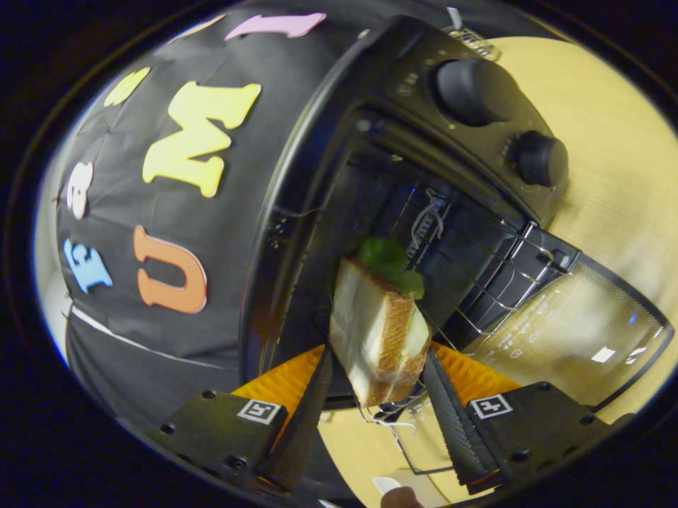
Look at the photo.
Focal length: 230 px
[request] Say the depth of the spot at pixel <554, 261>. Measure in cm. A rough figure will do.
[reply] 10 cm
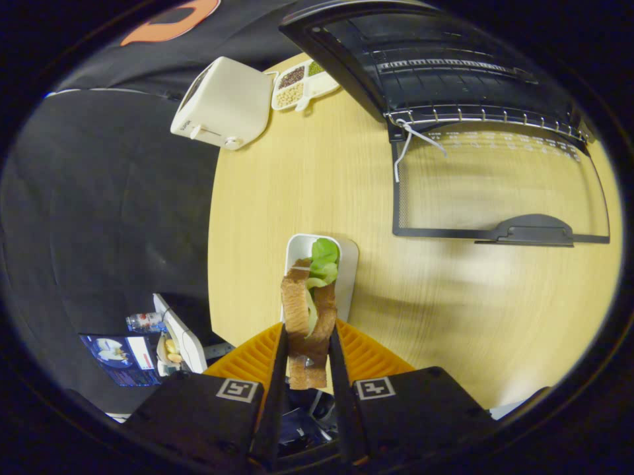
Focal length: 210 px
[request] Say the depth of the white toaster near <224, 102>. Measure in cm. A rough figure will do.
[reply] 23 cm
